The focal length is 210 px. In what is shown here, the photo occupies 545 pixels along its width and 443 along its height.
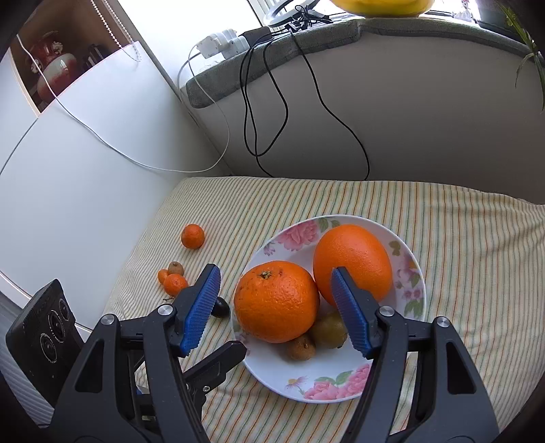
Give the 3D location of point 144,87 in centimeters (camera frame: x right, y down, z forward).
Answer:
(-31.4, -31.0, 36.8)

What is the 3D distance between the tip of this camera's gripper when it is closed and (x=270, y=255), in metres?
0.089

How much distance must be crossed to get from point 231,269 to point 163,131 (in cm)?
39.9

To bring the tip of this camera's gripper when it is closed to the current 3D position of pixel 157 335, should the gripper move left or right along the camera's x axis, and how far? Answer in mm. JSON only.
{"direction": "left", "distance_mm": 41}

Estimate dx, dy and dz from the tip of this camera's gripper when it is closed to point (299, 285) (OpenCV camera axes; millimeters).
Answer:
(18, 16, 21)

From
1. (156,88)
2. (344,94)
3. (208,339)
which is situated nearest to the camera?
(208,339)

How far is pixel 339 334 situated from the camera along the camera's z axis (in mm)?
140

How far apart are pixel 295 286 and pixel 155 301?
256 millimetres

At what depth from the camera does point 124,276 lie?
36.5cm

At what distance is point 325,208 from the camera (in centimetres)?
25.9

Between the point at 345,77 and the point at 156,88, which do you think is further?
the point at 156,88

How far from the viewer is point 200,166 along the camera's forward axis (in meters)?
0.556

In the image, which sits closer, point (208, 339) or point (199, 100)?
point (208, 339)

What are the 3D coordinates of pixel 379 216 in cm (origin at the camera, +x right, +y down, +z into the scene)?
(12.1, 0.2, 21.8)

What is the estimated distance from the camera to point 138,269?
1.145ft

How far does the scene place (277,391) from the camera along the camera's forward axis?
0.405ft

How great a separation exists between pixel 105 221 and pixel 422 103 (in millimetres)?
644

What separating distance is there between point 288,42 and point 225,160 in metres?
0.397

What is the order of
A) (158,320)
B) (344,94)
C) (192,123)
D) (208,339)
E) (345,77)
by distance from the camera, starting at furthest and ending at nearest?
(192,123), (344,94), (345,77), (208,339), (158,320)

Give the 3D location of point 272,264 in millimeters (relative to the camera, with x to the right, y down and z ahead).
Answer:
(-1, 41, 174)

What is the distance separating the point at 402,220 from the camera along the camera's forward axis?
0.661 feet

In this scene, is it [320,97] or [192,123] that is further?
[192,123]

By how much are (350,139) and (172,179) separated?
426 millimetres

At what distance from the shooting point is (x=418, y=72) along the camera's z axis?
19.8 cm

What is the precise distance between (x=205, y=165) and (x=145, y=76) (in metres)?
0.313

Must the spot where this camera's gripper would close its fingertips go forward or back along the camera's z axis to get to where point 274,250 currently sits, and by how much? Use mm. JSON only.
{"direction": "forward", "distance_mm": 90}

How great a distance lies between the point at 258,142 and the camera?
0.457 metres
